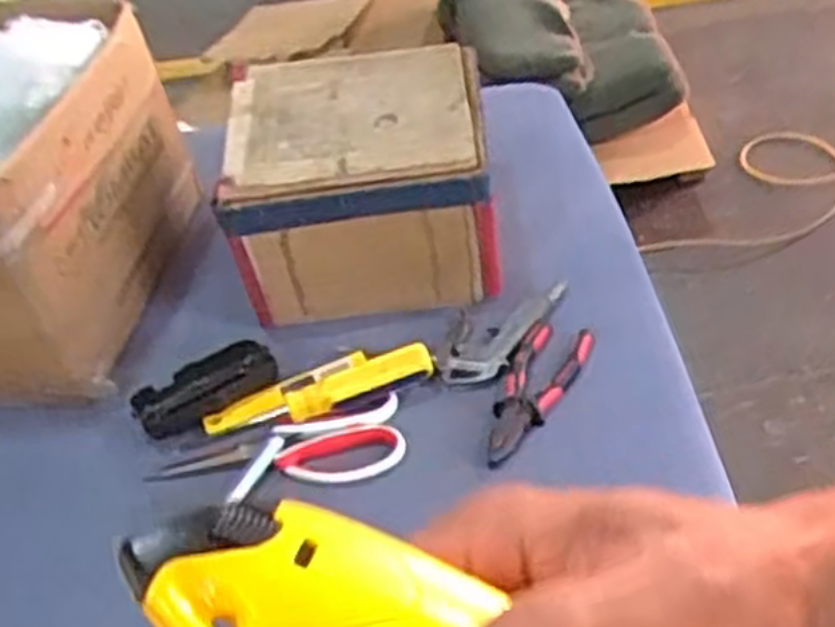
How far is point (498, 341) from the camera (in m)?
0.822
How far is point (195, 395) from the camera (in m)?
0.785
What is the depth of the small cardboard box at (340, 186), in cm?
87.6
